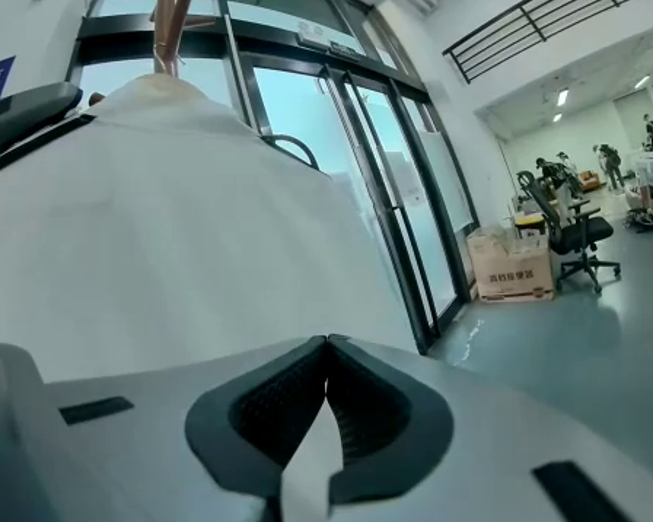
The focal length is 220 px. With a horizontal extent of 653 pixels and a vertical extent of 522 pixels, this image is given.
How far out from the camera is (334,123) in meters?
1.390

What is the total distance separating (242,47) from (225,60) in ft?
0.550

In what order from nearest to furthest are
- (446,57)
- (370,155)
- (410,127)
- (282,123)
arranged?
(282,123)
(370,155)
(410,127)
(446,57)

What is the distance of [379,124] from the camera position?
5.397 ft

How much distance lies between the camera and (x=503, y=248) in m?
1.678

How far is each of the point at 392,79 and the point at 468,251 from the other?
79.75 inches

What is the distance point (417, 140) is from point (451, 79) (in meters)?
1.983

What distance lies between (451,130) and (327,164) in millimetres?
2232

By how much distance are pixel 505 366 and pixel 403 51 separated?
3.854 metres

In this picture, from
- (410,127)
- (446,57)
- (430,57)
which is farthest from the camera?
(446,57)

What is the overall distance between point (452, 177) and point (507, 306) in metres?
1.619

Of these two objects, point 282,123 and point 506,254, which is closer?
point 282,123

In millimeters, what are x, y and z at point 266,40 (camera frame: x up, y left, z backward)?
(1455, 420, -1011)

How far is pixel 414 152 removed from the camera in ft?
6.239

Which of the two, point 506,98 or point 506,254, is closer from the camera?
point 506,254

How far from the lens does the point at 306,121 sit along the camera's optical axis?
1259 millimetres

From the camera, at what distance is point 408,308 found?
1.576 meters

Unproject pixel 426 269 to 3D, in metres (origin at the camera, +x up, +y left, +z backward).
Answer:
(-0.083, -0.842, -1.782)

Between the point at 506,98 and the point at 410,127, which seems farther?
the point at 506,98

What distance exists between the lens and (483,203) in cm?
245.0

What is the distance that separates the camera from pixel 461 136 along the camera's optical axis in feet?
7.582

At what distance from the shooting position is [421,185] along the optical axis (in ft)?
6.245

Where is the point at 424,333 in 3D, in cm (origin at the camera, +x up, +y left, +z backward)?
(-58.4, -76.7, -164.9)
